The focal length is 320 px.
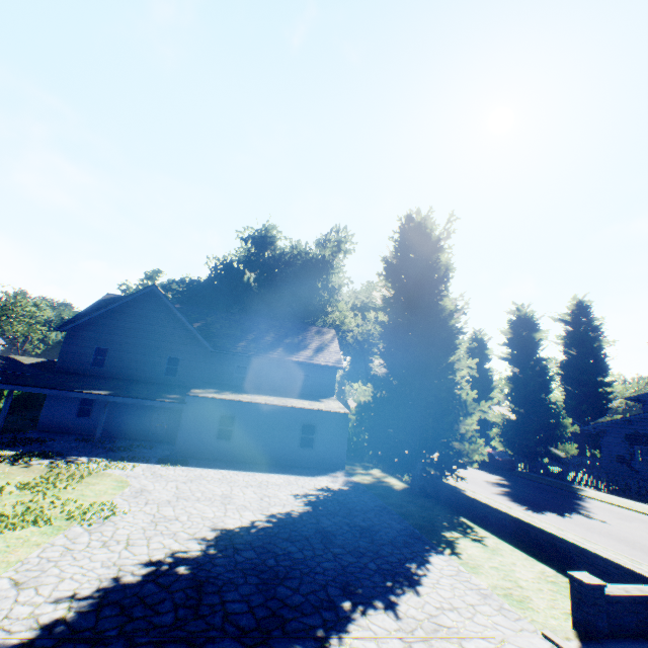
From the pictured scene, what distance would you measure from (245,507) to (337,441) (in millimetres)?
10165

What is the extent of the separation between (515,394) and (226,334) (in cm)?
2654

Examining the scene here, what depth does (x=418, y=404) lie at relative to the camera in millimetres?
16828

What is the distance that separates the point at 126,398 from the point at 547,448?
105 feet

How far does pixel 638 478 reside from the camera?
2431cm

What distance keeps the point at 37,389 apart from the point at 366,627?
68.1 feet

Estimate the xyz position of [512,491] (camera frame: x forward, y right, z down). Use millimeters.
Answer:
(19547, 11392, 10109)

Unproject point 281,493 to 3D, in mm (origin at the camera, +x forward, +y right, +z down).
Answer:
(13398, -1738, 7013)

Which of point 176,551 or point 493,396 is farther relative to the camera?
point 493,396

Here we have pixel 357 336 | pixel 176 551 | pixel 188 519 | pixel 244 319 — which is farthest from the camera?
pixel 357 336

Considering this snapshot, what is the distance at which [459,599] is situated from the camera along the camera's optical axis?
6922 mm

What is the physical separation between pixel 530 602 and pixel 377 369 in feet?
39.4

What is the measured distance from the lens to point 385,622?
589 cm

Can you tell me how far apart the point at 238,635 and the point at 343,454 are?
1594cm

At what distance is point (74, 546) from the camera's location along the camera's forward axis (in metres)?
7.29

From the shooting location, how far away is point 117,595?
18.9 ft

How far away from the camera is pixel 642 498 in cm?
2066

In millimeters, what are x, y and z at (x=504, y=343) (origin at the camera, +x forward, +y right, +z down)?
(32875, 18338, 2003)

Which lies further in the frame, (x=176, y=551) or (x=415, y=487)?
(x=415, y=487)

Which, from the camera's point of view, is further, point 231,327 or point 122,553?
point 231,327

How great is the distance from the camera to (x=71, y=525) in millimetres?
8258

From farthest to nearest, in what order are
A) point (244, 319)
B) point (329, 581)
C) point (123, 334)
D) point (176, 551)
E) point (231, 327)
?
point (244, 319), point (231, 327), point (123, 334), point (176, 551), point (329, 581)

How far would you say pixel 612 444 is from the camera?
26000mm
